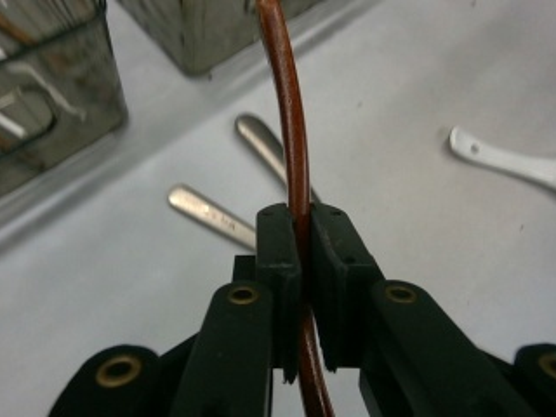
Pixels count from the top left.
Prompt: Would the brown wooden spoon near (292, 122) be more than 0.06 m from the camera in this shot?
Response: Yep

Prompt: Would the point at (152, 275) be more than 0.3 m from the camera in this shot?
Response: Nope

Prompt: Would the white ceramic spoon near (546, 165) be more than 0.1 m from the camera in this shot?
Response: Yep

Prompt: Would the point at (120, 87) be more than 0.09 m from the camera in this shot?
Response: Yep

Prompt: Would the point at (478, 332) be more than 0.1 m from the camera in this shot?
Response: Yep

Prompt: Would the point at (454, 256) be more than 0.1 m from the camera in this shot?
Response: Yep

